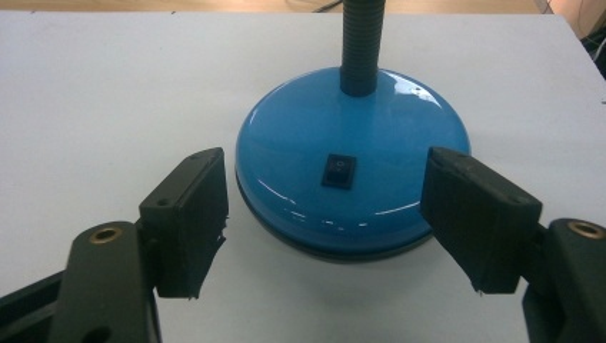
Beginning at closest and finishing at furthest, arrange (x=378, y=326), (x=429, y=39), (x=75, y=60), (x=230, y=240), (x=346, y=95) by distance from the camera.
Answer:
(x=378, y=326)
(x=230, y=240)
(x=346, y=95)
(x=429, y=39)
(x=75, y=60)

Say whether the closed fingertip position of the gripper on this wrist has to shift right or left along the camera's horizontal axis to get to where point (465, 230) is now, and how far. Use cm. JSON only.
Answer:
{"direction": "right", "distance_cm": 3.5}

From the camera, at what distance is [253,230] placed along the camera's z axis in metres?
0.176

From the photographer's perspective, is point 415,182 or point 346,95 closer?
point 415,182

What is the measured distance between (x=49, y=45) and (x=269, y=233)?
354 millimetres

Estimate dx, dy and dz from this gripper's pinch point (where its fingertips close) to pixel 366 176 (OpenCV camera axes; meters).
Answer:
(0.025, -0.004, 0.051)

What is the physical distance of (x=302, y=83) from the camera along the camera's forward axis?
217mm

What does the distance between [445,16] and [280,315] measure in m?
0.320

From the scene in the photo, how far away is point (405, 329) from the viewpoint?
5.44 inches

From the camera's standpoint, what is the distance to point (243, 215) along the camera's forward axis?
183mm

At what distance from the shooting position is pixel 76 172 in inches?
8.48

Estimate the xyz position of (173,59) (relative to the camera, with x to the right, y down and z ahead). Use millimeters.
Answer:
(-125, -109, 301)

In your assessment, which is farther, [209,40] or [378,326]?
[209,40]

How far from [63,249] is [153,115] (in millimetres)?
116

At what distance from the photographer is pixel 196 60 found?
0.969 ft

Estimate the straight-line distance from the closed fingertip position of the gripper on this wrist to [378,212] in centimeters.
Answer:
5.0

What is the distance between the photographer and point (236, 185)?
0.198m

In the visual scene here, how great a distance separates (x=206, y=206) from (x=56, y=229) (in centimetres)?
16.0

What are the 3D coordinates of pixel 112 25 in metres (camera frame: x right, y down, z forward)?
(-0.223, -0.171, 0.361)

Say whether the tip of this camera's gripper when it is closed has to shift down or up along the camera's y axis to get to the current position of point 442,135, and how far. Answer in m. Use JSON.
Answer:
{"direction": "up", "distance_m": 0.027}

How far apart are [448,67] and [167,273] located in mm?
265

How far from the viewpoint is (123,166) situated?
215 mm

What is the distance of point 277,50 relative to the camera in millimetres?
295

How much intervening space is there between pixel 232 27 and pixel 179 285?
0.319 metres

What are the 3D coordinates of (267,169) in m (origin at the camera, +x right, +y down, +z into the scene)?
(-0.019, -0.001, 0.172)

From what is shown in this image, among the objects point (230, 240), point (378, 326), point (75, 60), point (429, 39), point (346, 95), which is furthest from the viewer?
point (75, 60)

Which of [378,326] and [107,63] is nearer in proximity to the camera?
[378,326]
